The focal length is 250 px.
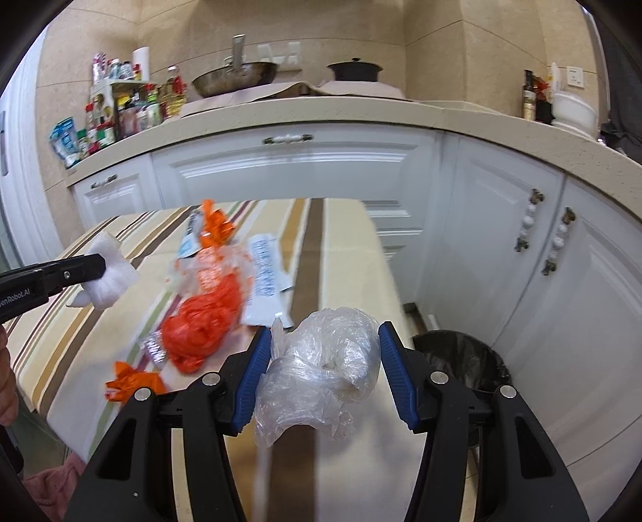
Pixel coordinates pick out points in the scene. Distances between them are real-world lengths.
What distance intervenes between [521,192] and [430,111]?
32.0cm

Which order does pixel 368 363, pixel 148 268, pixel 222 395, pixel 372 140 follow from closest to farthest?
1. pixel 222 395
2. pixel 368 363
3. pixel 148 268
4. pixel 372 140

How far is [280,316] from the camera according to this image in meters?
0.214

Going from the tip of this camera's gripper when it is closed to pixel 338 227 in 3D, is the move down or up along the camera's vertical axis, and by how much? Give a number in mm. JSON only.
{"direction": "up", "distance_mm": 100}

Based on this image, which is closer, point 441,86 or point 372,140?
point 372,140

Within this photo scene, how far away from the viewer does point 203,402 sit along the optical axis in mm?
62

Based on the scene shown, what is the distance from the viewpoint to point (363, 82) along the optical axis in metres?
0.609

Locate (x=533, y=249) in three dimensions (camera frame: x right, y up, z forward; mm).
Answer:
(366, 35, 314)

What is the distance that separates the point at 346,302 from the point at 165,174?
62.3cm

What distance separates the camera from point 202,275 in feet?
0.778

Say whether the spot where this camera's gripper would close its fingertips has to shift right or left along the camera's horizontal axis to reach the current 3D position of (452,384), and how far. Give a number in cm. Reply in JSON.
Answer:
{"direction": "right", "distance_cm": 4.3}

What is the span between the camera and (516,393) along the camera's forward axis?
2.24 inches

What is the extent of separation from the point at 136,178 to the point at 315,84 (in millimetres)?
827

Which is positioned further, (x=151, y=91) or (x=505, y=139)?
(x=151, y=91)

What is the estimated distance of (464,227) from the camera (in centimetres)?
54.1

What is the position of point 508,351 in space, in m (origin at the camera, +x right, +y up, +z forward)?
(0.382, -0.170, 0.382)

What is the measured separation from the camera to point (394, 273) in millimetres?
806

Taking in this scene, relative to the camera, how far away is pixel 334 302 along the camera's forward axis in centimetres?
23.8

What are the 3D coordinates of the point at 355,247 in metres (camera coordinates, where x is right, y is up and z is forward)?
(0.042, 0.029, 0.324)

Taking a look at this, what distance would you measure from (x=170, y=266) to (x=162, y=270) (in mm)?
80

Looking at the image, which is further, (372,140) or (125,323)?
(372,140)

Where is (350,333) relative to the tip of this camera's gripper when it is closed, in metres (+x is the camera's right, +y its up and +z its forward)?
(0.011, 0.007, -0.017)

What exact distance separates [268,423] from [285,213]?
0.384 m

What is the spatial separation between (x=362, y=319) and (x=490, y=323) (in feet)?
1.614

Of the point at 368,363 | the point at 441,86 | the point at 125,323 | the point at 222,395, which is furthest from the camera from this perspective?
the point at 441,86

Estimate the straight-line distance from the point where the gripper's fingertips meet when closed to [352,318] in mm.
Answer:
20

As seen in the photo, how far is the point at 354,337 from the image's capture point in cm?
11.0
